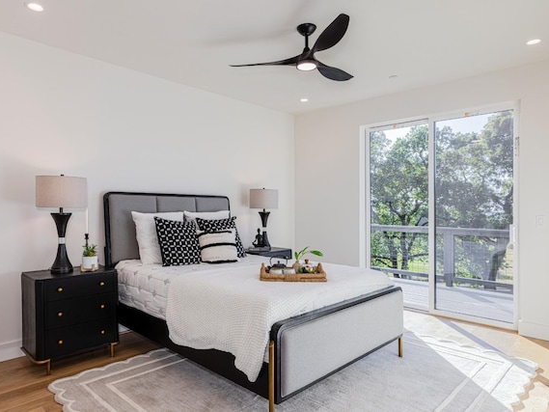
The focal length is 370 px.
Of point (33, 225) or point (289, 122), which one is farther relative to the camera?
point (289, 122)

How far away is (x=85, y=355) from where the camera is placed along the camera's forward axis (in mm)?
3210

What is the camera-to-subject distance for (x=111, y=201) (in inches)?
145

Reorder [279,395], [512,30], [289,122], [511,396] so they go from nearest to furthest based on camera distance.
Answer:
1. [279,395]
2. [511,396]
3. [512,30]
4. [289,122]

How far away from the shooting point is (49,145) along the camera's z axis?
3.38 meters

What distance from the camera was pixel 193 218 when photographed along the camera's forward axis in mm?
4055

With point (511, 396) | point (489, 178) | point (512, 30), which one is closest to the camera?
point (511, 396)

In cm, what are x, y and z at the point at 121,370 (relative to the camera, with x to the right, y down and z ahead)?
(-121, 130, 289)

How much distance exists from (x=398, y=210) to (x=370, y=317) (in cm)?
243

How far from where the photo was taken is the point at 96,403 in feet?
7.83

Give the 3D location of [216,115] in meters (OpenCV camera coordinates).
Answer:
(-0.76, -1.19, 4.81)

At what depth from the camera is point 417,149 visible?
4750 millimetres

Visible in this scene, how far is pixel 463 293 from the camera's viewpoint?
4.35 meters

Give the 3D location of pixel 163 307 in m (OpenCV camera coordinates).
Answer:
(-0.87, 0.80, 2.89)

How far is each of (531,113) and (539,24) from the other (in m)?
1.10

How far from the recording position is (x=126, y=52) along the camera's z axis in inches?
138

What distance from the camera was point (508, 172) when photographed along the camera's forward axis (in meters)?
4.04

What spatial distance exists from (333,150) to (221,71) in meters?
2.17

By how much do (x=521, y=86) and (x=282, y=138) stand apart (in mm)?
3141

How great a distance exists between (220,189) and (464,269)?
315cm

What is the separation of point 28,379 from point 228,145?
330 cm

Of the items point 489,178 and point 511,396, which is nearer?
point 511,396

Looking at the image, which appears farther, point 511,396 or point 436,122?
point 436,122
